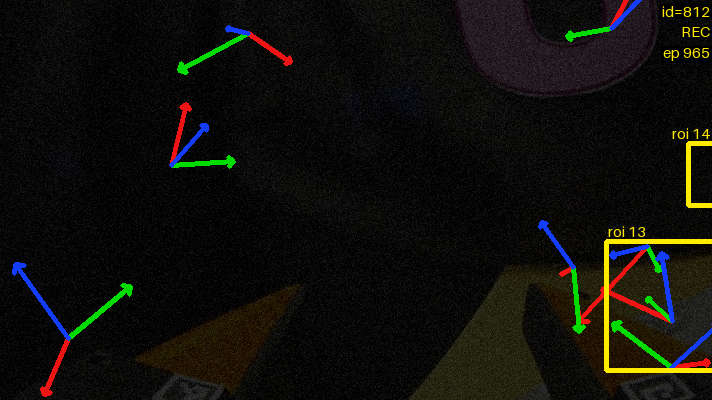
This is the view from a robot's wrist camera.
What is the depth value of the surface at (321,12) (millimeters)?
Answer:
605
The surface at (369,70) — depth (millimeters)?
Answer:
615
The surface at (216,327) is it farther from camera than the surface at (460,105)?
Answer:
No
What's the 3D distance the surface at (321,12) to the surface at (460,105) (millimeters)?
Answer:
285
